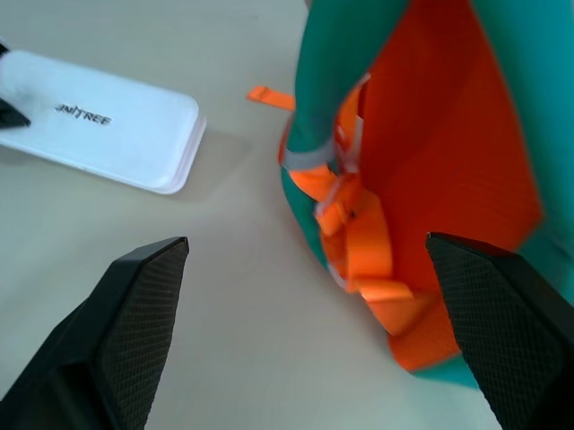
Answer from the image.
> Could you estimate how far the surface at [507, 328] is from the camera in centimeters? Digits only.
7
> Could you estimate how far the surface at [502, 374] is from the camera in centimeters? Digits only.
7
> Could you estimate how far the surface at [104, 160] is from the camera in centimeters? Digits only.
24
